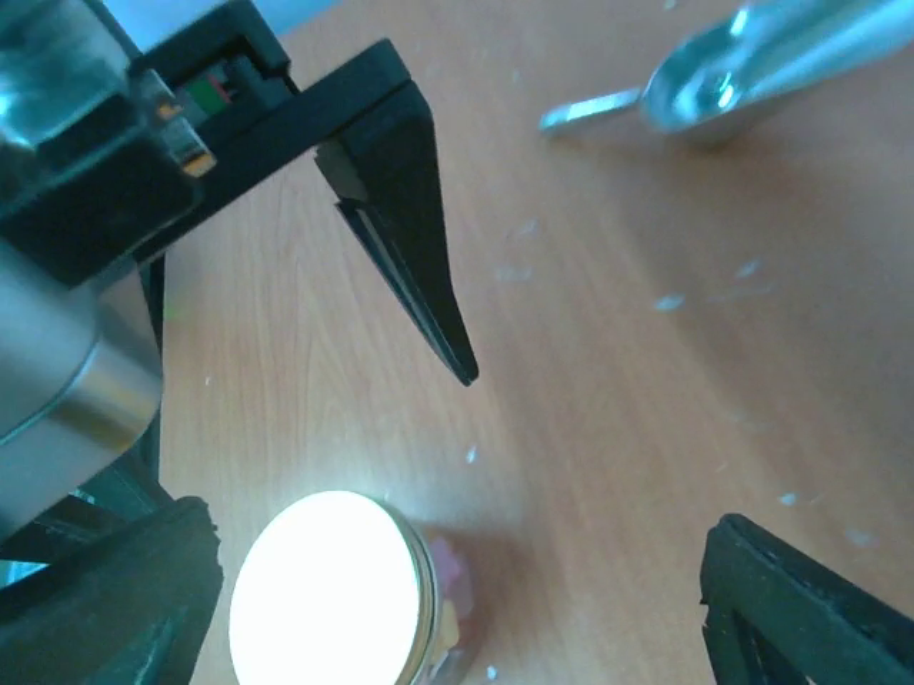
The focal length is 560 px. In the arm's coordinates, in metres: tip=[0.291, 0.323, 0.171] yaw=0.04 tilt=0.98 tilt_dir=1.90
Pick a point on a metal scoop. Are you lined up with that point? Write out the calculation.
Metal scoop: at (731, 74)
Where the gripper would land if lowered straight down: (618, 591)
Error right in the picture ≈ 0.087 m
Error up in the picture ≈ 0.233 m
Picture right, in the arm's axes = (cos(yaw), sin(yaw)) = (cos(0.04), sin(0.04)) = (0.999, 0.040)
Picture up, in the arm's axes = (-sin(yaw), cos(yaw)) = (-0.040, 0.999)
Move = error right · picture right + error up · picture up = 0.087 · (0.999, 0.040) + 0.233 · (-0.040, 0.999) = (0.078, 0.236) m
New position = tip + move = (0.291, 0.323) + (0.078, 0.236) = (0.369, 0.559) m
Length of the move = √(0.078² + 0.236²) = 0.249 m
Lined up (within 0.02 m)? 0.249 ≥ 0.02, so no
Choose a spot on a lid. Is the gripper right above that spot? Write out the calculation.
Lid: at (324, 600)
Where the gripper would land if lowered straight down: (618, 591)
Error right in the picture ≈ -0.094 m
Error up in the picture ≈ -0.006 m
Picture right, in the arm's axes = (cos(yaw), sin(yaw)) = (cos(0.04), sin(0.04)) = (0.999, 0.040)
Picture up, in the arm's axes = (-sin(yaw), cos(yaw)) = (-0.040, 0.999)
Move = error right · picture right + error up · picture up = -0.094 · (0.999, 0.040) + (-0.006) · (-0.040, 0.999) = (-0.094, -0.010) m
New position = tip + move = (0.291, 0.323) + (-0.094, -0.010) = (0.197, 0.313) m
Length of the move = √((-0.094)² + (-0.010)²) = 0.095 m
Lined up (within 0.02 m)? 0.095 ≥ 0.02, so no
